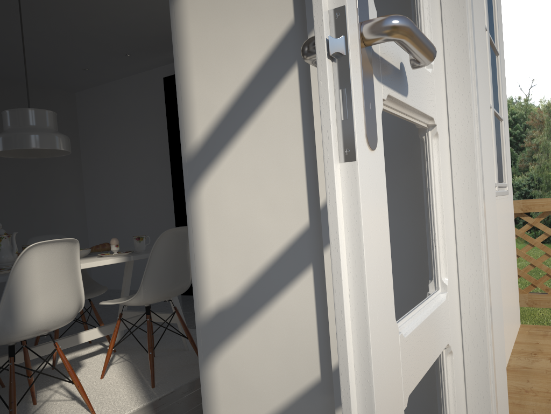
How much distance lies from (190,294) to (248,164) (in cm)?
392

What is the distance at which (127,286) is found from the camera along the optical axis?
3.30 meters

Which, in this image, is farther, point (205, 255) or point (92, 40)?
point (92, 40)

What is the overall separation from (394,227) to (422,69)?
1.40ft

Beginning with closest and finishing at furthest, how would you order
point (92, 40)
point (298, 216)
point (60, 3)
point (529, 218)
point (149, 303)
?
point (298, 216)
point (149, 303)
point (60, 3)
point (529, 218)
point (92, 40)

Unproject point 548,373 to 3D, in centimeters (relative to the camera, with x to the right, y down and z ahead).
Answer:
(160, 86, 279)

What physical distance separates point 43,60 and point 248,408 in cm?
473

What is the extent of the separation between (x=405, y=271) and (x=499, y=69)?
9.39 feet

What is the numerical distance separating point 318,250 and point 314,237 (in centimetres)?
4

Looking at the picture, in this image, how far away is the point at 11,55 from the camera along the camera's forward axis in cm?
473

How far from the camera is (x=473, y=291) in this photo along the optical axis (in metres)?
1.03

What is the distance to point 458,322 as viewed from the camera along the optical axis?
40.4 inches

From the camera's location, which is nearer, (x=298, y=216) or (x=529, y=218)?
(x=298, y=216)

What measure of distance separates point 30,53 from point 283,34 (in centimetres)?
430

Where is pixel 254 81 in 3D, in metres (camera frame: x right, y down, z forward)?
(-0.06, -0.43, 1.41)

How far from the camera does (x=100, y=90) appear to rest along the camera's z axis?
5.97 m

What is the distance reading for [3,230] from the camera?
2404 mm

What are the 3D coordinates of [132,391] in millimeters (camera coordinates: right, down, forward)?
(-713, 824, 2371)

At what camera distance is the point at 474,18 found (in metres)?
1.07

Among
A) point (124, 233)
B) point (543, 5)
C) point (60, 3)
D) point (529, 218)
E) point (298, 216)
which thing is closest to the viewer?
point (298, 216)

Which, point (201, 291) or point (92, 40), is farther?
point (92, 40)

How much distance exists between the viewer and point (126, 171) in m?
5.83

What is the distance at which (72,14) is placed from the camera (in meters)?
3.91
